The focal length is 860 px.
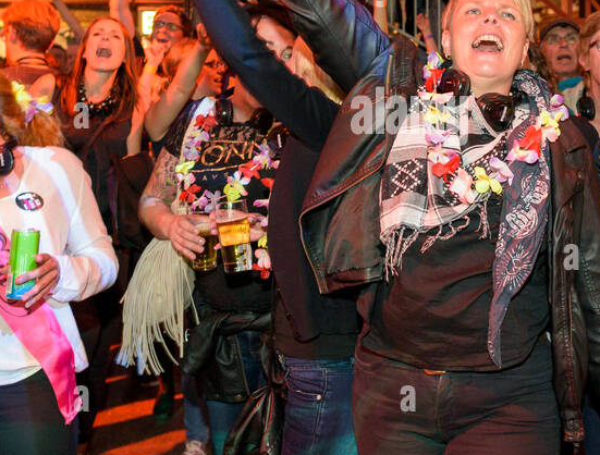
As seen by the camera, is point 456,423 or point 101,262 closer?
point 456,423

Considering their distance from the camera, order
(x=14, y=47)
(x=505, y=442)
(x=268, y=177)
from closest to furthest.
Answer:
(x=505, y=442) < (x=268, y=177) < (x=14, y=47)

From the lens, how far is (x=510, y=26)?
82.0 inches

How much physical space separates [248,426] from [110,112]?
2144 millimetres

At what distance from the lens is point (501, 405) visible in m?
1.97

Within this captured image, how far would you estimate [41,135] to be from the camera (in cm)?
274

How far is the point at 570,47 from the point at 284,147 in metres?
2.66

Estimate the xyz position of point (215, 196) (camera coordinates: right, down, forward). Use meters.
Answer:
(-0.30, -0.12, 3.18)

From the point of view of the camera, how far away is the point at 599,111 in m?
3.24

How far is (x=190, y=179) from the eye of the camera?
3.25 metres

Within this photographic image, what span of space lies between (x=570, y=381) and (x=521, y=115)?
657 millimetres

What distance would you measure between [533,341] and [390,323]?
0.34 m

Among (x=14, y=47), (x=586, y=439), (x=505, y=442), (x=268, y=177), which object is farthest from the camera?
(x=14, y=47)

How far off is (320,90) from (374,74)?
0.85 feet

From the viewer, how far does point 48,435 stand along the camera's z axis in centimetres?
245

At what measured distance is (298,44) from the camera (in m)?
2.78

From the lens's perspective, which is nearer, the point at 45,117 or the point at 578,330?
the point at 578,330

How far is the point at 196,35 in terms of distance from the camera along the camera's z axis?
3.92 m

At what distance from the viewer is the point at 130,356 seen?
376cm

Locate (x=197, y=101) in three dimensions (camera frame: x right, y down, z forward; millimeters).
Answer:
(-393, -496, 3439)

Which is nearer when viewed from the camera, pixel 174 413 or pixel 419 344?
pixel 419 344

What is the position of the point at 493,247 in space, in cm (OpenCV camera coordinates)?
(46, 5, 200)

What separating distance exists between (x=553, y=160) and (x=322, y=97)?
0.64 metres
